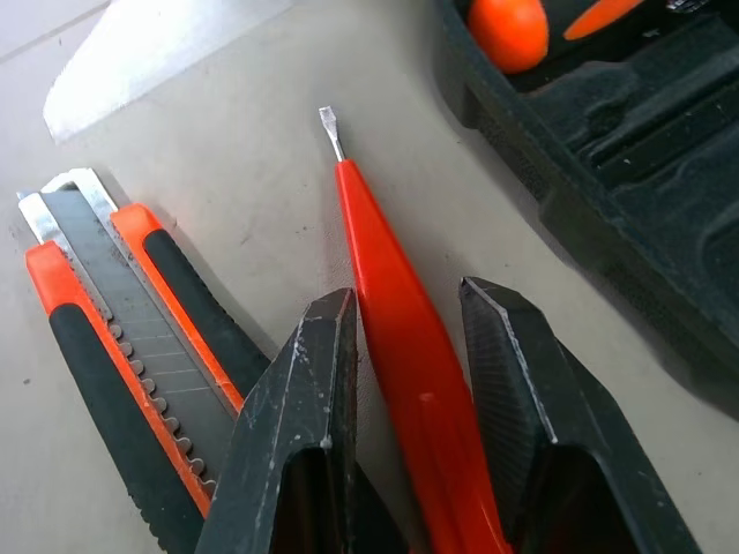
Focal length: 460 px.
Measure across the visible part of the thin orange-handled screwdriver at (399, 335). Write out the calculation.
Physical size ≈ 1.6 cm
Opposite edges: (369, 346), (441, 322)
Size in pixels = sqrt((441 - 369)^2 + (346 - 322)^2) = 76 px
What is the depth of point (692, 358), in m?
0.09
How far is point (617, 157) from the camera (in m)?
0.11
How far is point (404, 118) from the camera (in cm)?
12.5
